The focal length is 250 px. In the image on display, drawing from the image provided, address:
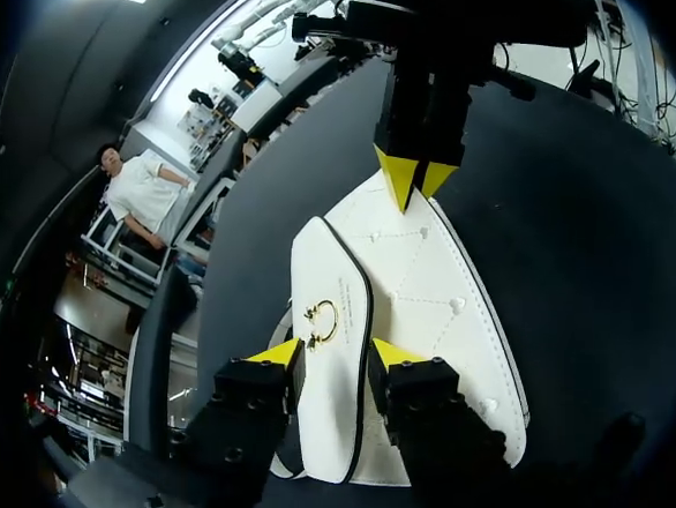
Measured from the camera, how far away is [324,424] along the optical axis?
0.113 m

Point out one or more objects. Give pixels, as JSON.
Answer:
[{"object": "gold ring clasp", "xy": [322, 325]}]

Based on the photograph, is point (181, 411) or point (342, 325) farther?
point (181, 411)

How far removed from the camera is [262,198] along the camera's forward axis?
510 millimetres

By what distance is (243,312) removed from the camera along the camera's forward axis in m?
0.339

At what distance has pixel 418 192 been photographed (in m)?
0.146

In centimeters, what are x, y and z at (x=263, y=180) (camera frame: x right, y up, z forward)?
(-18.4, 18.2, 56.8)

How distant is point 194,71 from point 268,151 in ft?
17.195

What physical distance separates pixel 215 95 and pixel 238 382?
5.739 meters

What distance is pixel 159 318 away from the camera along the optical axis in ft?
2.608

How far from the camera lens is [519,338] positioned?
11.7 centimetres

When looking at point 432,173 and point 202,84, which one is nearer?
point 432,173

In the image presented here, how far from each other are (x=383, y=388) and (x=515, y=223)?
0.513 ft

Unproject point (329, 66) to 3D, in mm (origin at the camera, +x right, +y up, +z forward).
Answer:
(-47, 1104, 1129)

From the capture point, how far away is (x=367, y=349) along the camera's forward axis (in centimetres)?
11.8

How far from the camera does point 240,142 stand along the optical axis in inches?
67.73

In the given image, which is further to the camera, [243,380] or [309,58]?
[309,58]
